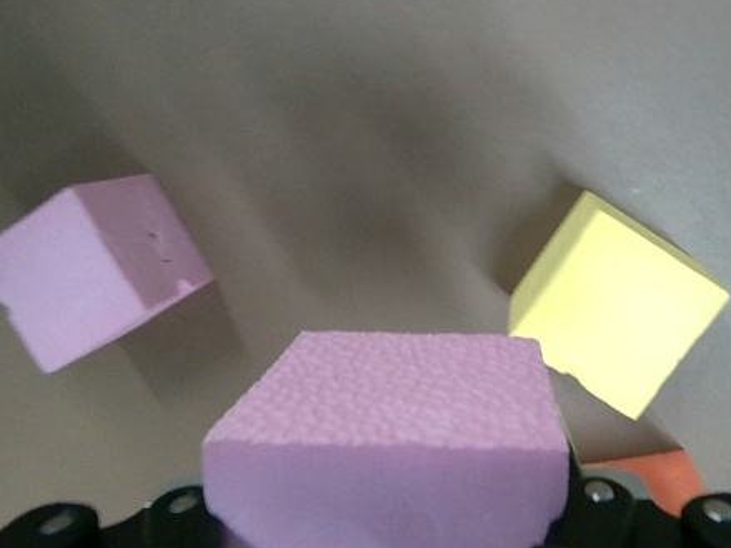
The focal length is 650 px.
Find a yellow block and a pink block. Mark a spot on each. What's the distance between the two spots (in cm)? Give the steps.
Yellow block: at (613, 302), depth ≈ 24.3 cm
Pink block: at (104, 257), depth ≈ 26.5 cm
Difference across the image ≈ 20.6 cm
Depth difference = 26.5 - 24.3 = 2.2 cm
Distance = sqrt(difference across the image^2 + depth difference^2) = sqrt(20.6^2 + 2.2^2) = 20.7 cm
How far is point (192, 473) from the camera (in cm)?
33.4
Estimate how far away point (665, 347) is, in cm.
24.3
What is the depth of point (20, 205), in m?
0.332
